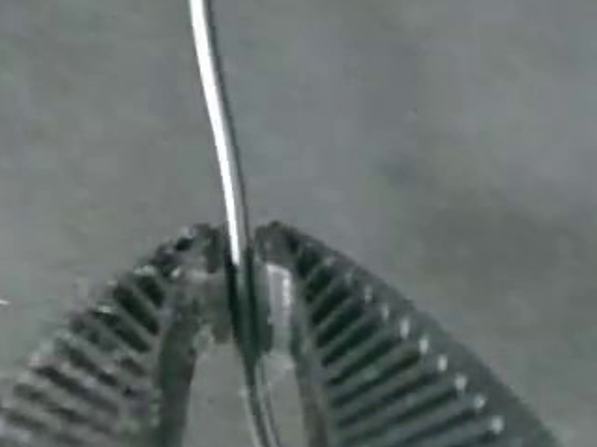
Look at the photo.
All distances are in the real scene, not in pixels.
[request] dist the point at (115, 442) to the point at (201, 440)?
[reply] Roughly 12.3 centimeters in a straight line.
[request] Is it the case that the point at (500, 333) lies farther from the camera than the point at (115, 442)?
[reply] yes
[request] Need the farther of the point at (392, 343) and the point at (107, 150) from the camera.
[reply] The point at (107, 150) is further away.
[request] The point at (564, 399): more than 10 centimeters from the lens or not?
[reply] yes
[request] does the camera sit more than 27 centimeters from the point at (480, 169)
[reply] no
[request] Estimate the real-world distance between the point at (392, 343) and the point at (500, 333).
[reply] Close to 9.4 centimeters.
